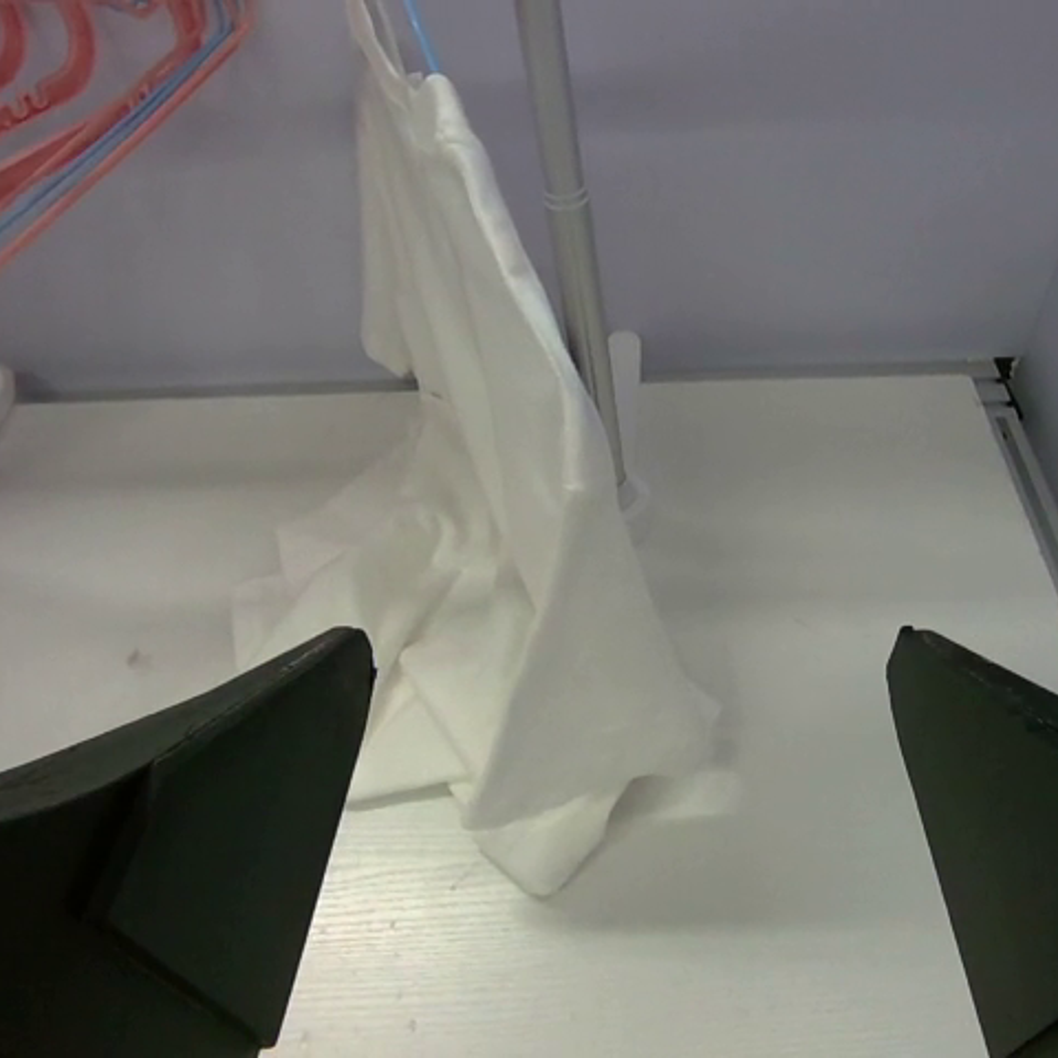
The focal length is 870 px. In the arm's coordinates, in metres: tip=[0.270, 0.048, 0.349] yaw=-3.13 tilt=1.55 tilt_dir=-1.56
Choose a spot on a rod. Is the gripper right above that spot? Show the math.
Rod: at (547, 34)
Spot straight below the gripper: (652, 1031)
Error right in the picture ≈ -0.035 m
Error up in the picture ≈ 0.321 m
Picture right, in the arm's axes = (cos(yaw), sin(yaw)) = (cos(-3.13), sin(-3.13)) = (-1.000, -0.012)
Picture up, in the arm's axes = (-sin(yaw), cos(yaw)) = (0.012, -1.000)
Move = error right * picture right + error up * picture up = -0.035 * (-1.000, -0.012) + 0.321 * (0.012, -1.000) = (0.039, -0.321) m
New position = tip + move = (0.270, 0.048) + (0.039, -0.321) = (0.309, -0.273) m
Distance to move = sqrt(0.039^2 + (-0.321)^2) = 0.323 m
Lined up (within 0.02 m)? 0.323 >= 0.02, so no
